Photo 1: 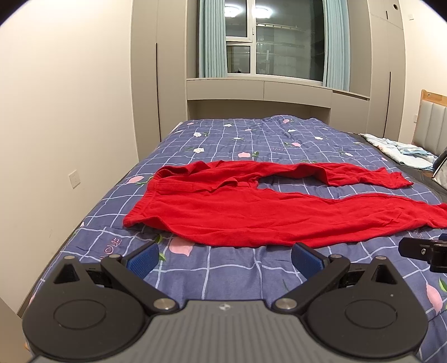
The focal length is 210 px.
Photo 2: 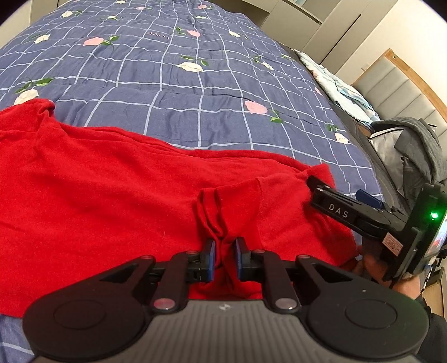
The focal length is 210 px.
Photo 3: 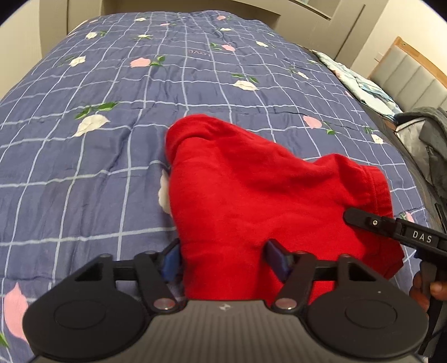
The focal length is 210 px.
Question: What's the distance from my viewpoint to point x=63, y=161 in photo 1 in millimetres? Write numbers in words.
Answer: nine hundred forty-two millimetres

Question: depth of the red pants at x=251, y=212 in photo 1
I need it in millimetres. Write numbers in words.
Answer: three hundred seventy-five millimetres

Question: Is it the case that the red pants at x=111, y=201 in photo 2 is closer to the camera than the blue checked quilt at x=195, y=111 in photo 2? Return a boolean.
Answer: true

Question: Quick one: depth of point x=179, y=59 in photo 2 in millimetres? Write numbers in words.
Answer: three hundred twenty-seven millimetres

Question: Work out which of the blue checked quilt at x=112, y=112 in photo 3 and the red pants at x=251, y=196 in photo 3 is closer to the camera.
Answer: the red pants

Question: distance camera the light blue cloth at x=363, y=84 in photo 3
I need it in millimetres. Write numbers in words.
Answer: eight hundred thirty-seven millimetres

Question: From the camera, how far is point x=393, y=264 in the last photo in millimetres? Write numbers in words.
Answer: one hundred fifty-one millimetres

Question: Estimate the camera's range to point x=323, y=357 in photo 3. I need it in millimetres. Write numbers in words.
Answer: thirty-five millimetres

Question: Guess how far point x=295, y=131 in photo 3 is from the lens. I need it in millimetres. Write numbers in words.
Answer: three hundred six millimetres

